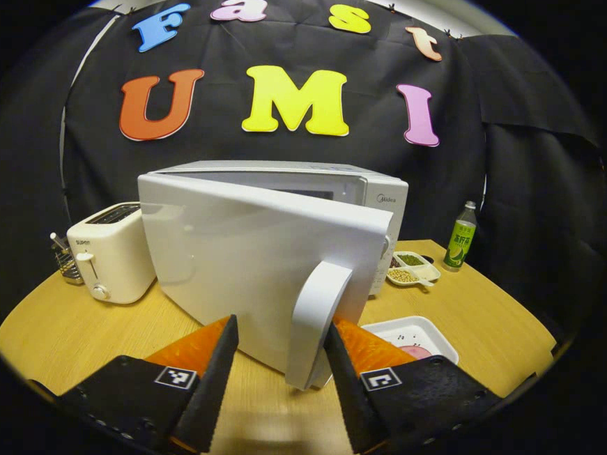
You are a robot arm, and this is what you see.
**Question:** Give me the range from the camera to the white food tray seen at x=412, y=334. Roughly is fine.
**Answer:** 304 mm

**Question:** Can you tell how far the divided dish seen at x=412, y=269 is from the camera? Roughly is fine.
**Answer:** 509 mm

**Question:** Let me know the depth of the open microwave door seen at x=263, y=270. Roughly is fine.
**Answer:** 165 mm

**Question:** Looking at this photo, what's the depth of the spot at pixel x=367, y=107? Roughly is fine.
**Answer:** 678 mm

